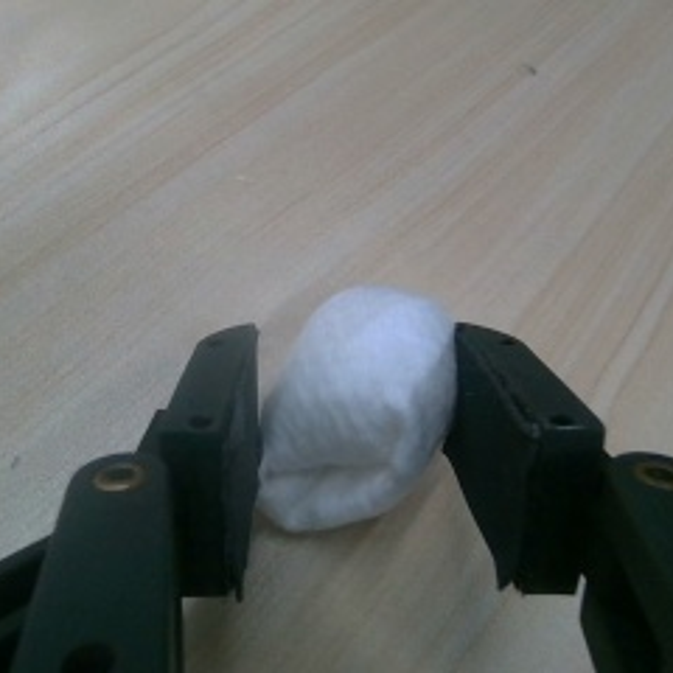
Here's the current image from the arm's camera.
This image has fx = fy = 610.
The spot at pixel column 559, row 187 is 0 centimetres above the table.
